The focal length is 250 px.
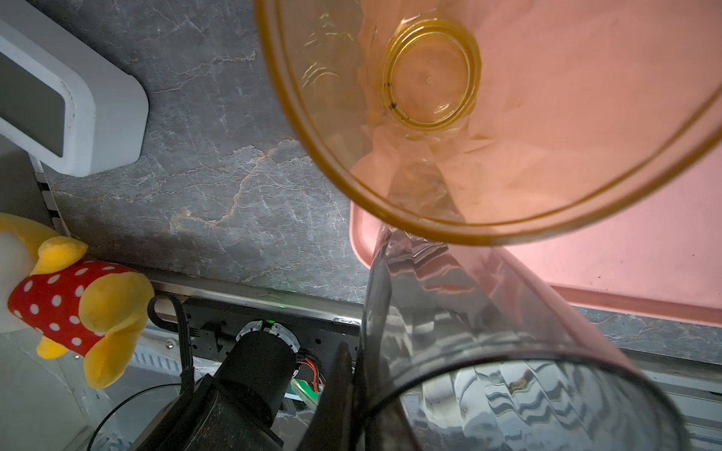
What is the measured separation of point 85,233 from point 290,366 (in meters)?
0.251

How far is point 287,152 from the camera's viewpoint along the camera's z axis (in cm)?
20.1

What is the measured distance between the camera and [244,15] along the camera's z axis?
0.174 meters

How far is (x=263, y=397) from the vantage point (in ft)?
0.673

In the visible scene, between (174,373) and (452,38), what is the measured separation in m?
0.430

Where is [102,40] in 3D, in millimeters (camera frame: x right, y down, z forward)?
(-200, -125, 194)

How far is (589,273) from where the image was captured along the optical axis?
195 millimetres

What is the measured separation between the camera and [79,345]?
8.90 inches

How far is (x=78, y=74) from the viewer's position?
0.161 metres

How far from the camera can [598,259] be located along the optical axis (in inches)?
7.48

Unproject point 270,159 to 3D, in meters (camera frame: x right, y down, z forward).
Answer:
(-0.073, -0.041, 0.205)

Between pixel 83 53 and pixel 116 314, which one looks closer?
pixel 83 53

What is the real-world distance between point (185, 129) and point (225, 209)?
0.225 ft

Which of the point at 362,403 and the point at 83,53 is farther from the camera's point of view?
the point at 83,53

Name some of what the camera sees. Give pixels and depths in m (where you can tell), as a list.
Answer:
- yellow plush toy (77, 305): 0.213 m
- amber glass (430, 77)

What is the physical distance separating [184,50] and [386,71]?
15.2 centimetres

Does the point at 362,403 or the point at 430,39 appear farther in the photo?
the point at 430,39

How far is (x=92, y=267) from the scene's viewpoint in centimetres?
22.9
